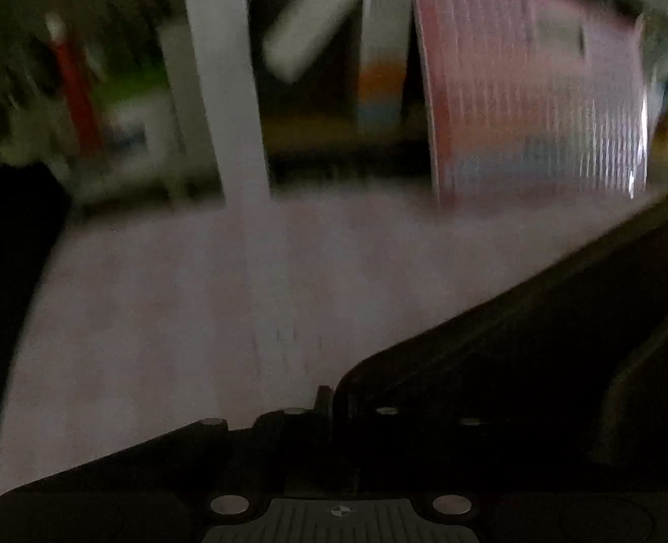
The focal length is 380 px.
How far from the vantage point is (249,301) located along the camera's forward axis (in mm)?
237

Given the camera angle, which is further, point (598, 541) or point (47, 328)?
point (47, 328)

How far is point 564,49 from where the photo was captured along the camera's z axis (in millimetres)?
269

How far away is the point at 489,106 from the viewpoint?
0.274 meters

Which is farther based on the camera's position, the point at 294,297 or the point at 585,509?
the point at 294,297

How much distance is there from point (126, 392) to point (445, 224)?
0.255m

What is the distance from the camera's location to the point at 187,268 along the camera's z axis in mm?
258

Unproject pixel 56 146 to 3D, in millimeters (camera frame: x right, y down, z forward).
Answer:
(-328, -156, 344)

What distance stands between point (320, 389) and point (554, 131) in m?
0.306

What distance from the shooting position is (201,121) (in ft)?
1.064

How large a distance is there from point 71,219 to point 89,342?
6.84 inches

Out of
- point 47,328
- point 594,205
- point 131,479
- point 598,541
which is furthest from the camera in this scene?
point 594,205

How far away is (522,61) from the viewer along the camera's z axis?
266 millimetres

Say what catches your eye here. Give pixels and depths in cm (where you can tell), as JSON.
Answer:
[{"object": "pink button-chart board", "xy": [533, 104], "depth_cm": 28.2}, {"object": "pink checked tablecloth", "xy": [163, 308], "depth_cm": 23.3}, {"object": "white shelf post", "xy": [225, 77], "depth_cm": 24.1}, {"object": "dark olive-brown skirt", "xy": [568, 317]}]

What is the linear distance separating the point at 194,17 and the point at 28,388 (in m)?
0.272

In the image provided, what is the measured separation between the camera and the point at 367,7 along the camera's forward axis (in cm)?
23.8

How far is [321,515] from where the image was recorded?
5.5 centimetres

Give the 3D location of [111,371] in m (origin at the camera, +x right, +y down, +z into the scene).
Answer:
(-0.138, 0.059, 0.199)
